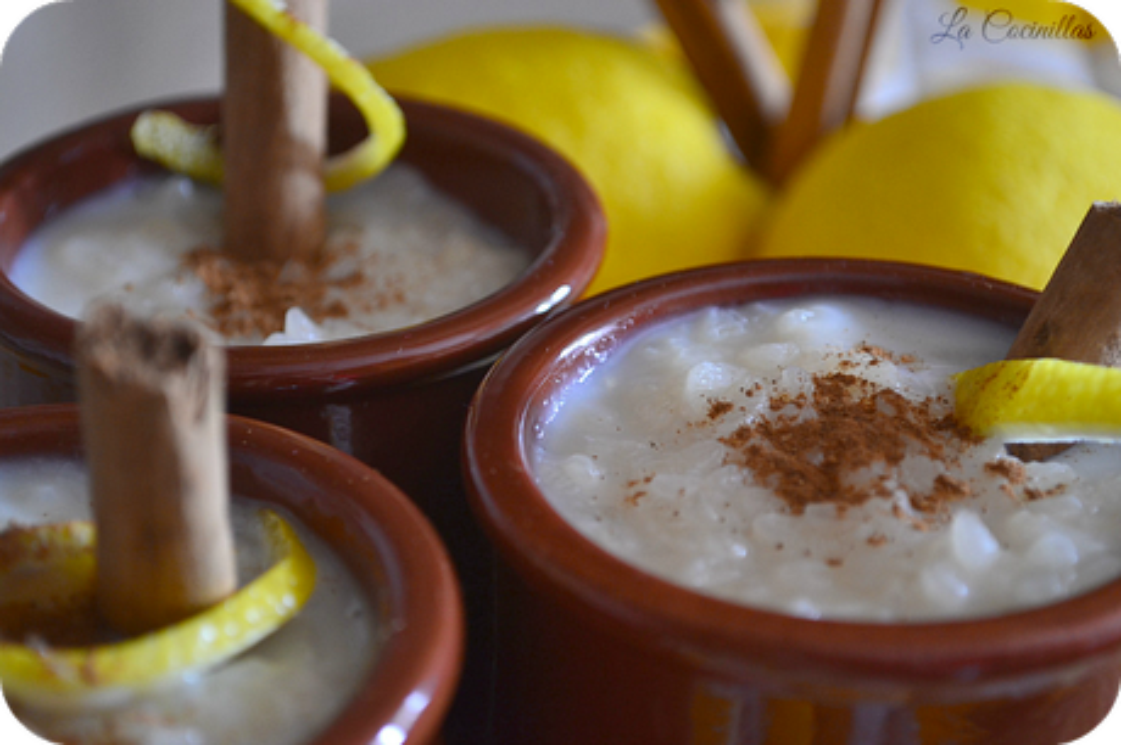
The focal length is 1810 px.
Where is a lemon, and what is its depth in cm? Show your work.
Position in the image: (603, 135)
Edge pixels: (442, 37), (754, 227)
Apparent size = √((754 − 442)² + (227 − 37)²) = 365 px
True size ≈ 6.6 cm
Depth = focal length × true size / apparent size = 1810 × 6.6 / 365 = 32.7 cm
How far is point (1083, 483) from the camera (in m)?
0.233
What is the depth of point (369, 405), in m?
0.249
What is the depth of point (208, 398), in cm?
19.0
